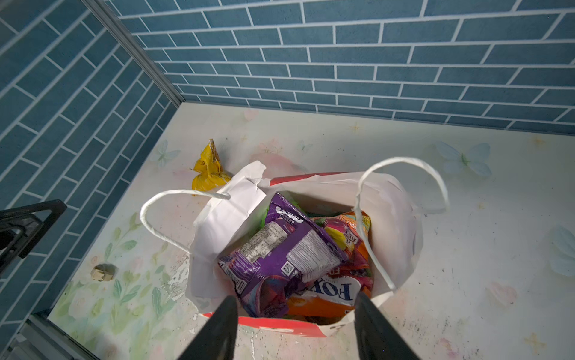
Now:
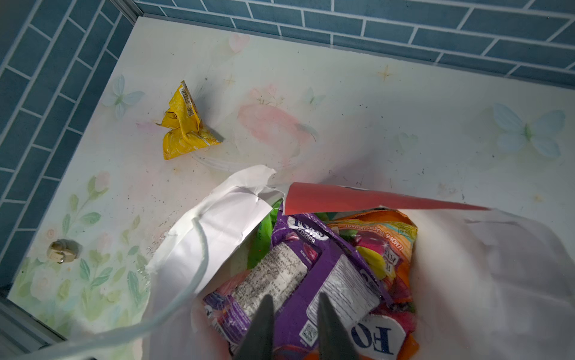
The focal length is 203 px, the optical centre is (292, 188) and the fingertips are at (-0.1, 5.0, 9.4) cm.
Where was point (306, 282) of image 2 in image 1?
[286, 241]
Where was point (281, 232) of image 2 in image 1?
[271, 216]
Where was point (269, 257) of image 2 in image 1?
[262, 229]
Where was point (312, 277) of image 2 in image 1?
[291, 239]
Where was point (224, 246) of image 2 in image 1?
[236, 219]
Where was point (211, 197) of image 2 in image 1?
[230, 184]
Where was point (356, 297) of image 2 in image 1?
[321, 254]
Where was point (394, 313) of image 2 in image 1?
[355, 276]
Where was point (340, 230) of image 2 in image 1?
[315, 220]
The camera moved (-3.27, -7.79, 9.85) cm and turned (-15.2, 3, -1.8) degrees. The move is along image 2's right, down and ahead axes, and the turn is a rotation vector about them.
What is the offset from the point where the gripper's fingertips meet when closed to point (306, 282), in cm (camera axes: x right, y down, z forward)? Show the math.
In image 1: (286, 241)
Lens distortion: small
Without the rotation = (286, 241) rotated by (15.2, -3, 1.8) degrees = (275, 186)
Parallax in y = 186 − 282 = -96 px
Pixels from centre = 186 − 188 = -2 px
Depth = (focal length × move down − pixels from centre × move ahead) / parallax = (203 × (-7.79) − (-2) × 9.85) / (-96) = (-1581.37 − (-19.7)) / (-96) = -1561.67 / (-96) = 16.3 cm
Right of the camera ≈ 1.1 cm
Down from the camera ≈ 7.0 cm
From the fingertips = (right, down, depth) − fingertips = (1.1, 7.0, 16.3) − (-0.1, 5.0, 9.4) = (1.2, 2.0, 6.9) cm
Between the fingers? no
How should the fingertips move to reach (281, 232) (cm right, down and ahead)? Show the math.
In image 1: (271, 216)
Lens distortion: small
Without the rotation = (271, 216) rotated by (15.2, -3, 1.8) degrees = (260, 161)
Parallax in y = 161 − 232 = -71 px
Pixels from centre = 161 − 188 = -27 px
Depth = (focal length × move down − pixels from centre × move ahead) / parallax = (203 × (-7.79) − (-27) × 9.85) / (-71) = (-1581.37 − (-265.95)) / (-71) = -1315.42 / (-71) = 18.5 cm
Right of the camera ≈ -1.0 cm
Down from the camera ≈ 3.7 cm
From the fingertips = (right, down, depth) − fingertips = (-1.0, 3.7, 18.5) − (-0.1, 5.0, 9.4) = (-0.9, -1.3, 9.1) cm
Between the fingers? no
